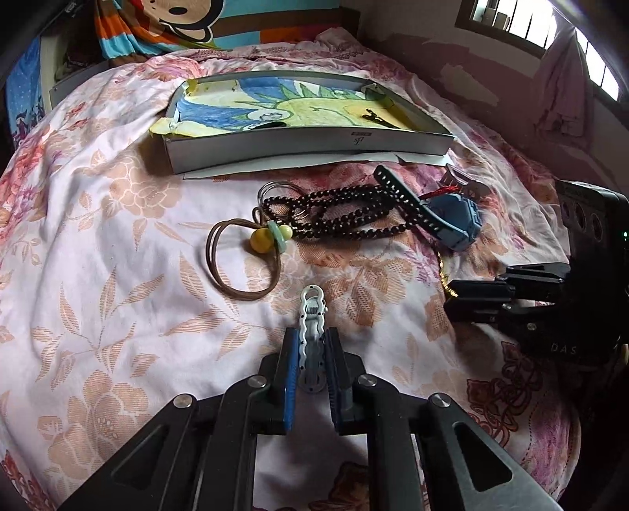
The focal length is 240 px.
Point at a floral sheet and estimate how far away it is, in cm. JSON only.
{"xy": [114, 322], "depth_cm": 9.4}
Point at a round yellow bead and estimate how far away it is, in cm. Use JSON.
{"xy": [260, 240], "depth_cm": 16.5}
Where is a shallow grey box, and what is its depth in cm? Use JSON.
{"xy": [188, 153], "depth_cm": 16.7}
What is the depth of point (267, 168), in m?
0.200
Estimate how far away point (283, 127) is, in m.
0.180
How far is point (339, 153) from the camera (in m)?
0.227
